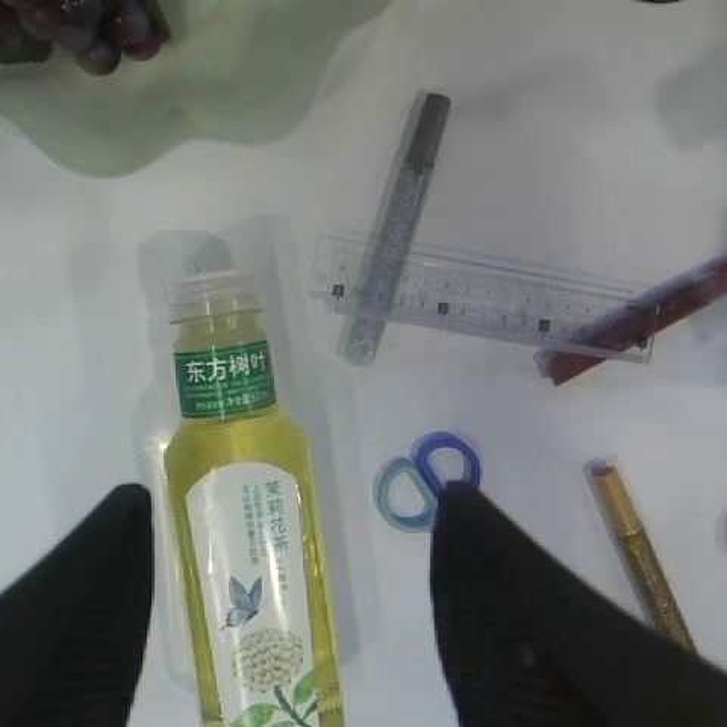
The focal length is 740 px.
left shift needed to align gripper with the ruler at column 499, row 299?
No
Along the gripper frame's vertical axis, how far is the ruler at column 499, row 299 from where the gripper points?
Down 1.5 inches
